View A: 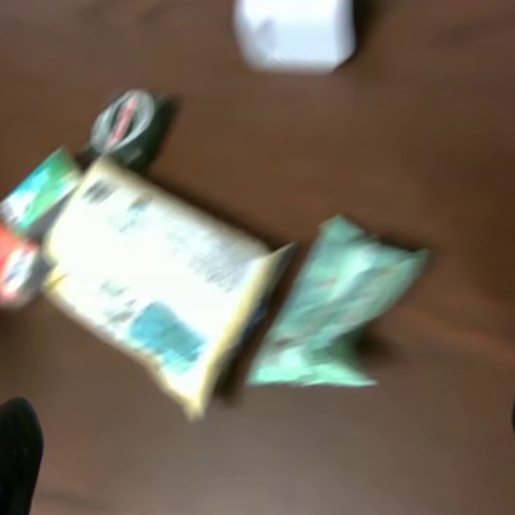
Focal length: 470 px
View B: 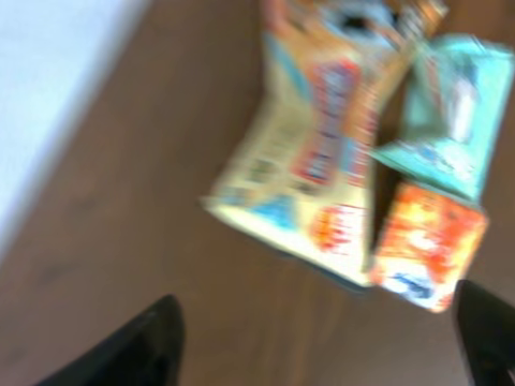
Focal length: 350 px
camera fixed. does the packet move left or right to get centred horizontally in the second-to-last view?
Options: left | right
left
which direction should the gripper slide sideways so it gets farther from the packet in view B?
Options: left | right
left
